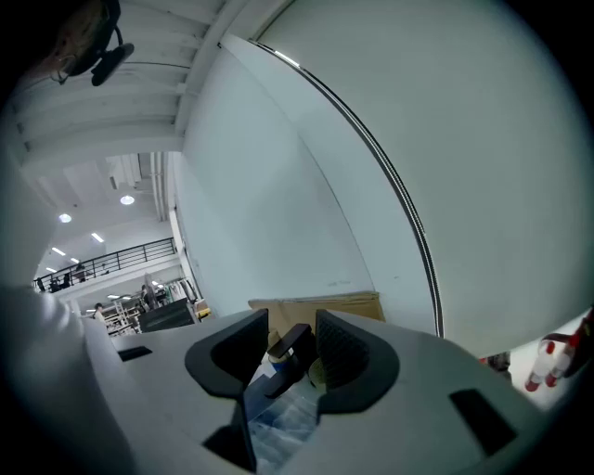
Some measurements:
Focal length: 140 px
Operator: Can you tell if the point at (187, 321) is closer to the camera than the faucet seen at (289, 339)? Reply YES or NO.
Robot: NO
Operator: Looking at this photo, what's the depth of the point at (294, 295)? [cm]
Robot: 41.6 cm
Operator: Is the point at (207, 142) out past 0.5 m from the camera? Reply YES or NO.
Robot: YES
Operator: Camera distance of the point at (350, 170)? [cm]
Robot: 22.1 cm
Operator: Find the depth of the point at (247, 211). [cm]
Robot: 50.5 cm
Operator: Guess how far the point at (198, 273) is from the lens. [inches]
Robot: 67.8 in
